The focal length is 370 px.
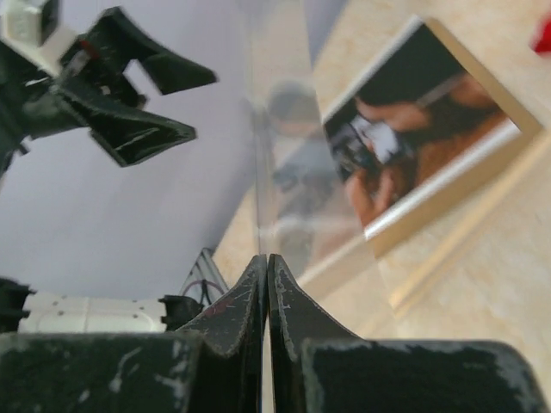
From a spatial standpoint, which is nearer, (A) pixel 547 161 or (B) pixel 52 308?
(A) pixel 547 161

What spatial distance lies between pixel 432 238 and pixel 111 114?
364 mm

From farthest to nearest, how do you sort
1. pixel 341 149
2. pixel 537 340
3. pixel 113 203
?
1. pixel 113 203
2. pixel 341 149
3. pixel 537 340

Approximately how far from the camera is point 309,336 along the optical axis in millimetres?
73

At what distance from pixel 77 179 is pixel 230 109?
35.5 cm

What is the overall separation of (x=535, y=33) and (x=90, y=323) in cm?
67.4

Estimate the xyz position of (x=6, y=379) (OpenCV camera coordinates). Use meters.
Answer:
(-0.022, 0.014, 0.031)

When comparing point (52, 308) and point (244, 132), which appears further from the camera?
point (244, 132)

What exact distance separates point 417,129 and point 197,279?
622 millimetres

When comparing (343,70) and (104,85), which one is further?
(343,70)

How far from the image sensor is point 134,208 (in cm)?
83.4

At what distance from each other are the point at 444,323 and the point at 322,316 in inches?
14.01

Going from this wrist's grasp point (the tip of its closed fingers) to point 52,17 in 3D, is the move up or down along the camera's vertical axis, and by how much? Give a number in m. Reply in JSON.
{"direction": "up", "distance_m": 0.187}

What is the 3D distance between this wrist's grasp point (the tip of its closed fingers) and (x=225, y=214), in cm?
78.7

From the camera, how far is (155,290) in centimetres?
92.7

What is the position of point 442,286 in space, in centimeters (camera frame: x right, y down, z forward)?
(18.2, 8.7, 39.9)

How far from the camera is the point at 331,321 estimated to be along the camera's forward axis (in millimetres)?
82

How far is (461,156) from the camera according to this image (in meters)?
0.435

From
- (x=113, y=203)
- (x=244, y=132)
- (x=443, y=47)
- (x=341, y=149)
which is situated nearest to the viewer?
(x=443, y=47)

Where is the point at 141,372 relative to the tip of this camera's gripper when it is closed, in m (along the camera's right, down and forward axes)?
(-0.008, -0.008, -0.118)

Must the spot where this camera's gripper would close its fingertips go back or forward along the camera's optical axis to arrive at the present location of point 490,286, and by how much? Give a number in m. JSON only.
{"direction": "forward", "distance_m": 0.212}

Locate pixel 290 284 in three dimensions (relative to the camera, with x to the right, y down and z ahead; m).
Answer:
(0.004, 0.022, 0.107)

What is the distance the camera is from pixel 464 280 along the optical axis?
15.09 inches

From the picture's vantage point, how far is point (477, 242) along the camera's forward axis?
386 mm

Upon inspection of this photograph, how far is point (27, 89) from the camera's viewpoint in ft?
1.244

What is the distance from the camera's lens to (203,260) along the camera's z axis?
91.7cm

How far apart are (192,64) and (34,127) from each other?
18.3 centimetres
